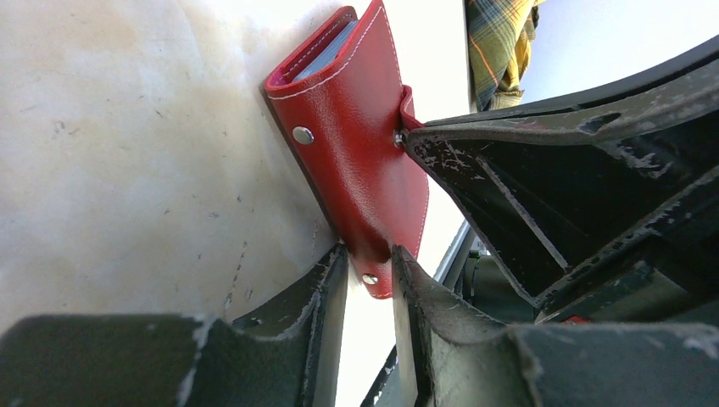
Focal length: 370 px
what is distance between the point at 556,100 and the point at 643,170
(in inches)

1.6 inches.

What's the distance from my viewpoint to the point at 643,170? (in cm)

8.5 centimeters.

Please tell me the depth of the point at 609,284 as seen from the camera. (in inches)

3.6 inches.

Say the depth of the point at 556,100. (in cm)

11.5 centimeters.

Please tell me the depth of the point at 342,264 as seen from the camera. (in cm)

13.7 centimeters.

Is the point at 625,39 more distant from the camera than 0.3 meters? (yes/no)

Yes.

